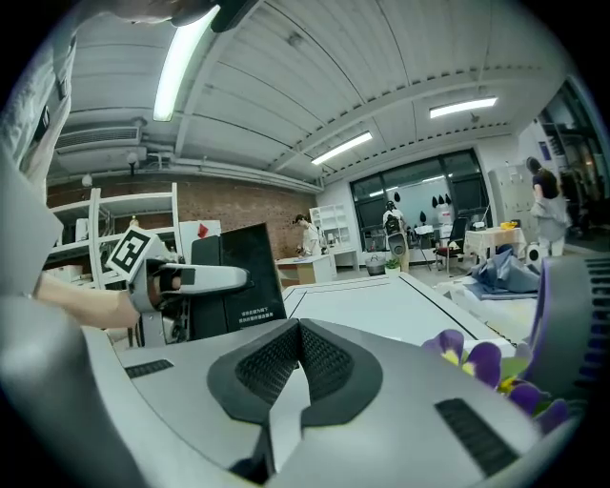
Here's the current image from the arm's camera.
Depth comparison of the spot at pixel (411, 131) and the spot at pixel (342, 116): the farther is the spot at pixel (411, 131).
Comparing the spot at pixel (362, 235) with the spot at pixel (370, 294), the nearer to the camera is the spot at pixel (370, 294).
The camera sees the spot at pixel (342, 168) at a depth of 372 centimeters.
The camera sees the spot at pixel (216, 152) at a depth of 214 centimeters.
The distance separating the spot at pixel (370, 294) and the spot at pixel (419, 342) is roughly 28 centimeters.
